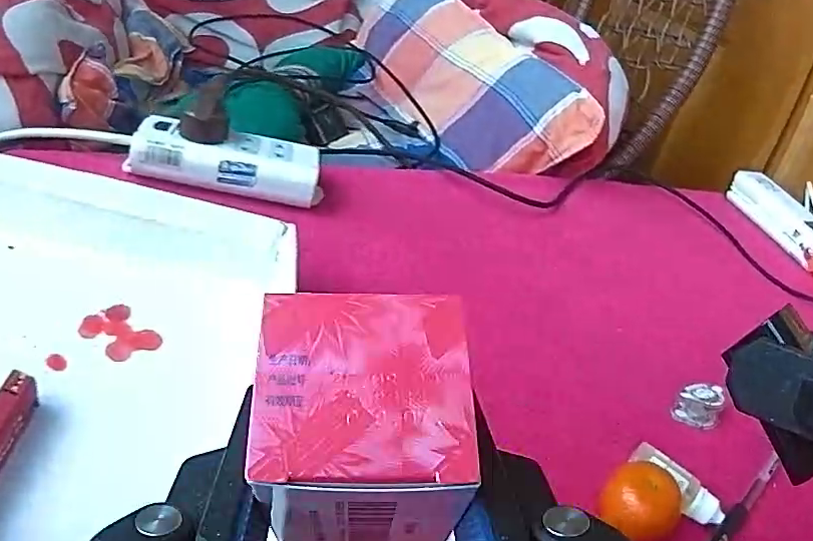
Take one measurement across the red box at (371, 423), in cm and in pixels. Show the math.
Actual size ≈ 3.1 cm
Opposite edges: (249, 421), (475, 425)
Size in the image = sqrt((475 - 249)^2 + (425 - 421)^2) = 226 px
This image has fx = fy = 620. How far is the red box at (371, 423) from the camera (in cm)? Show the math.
Distance from the camera = focal length * actual size / size in the image = 620 * 3.1 / 226 = 8.5 cm
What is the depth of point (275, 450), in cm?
8.1
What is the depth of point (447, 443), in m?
0.081
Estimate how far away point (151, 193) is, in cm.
31.0
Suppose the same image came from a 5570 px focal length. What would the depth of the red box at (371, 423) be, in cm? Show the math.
Distance from the camera = focal length * actual size / size in the image = 5570 * 3.1 / 226 = 76.4 cm
